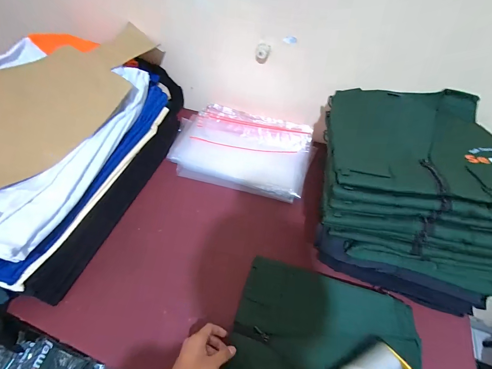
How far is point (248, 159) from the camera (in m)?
0.653
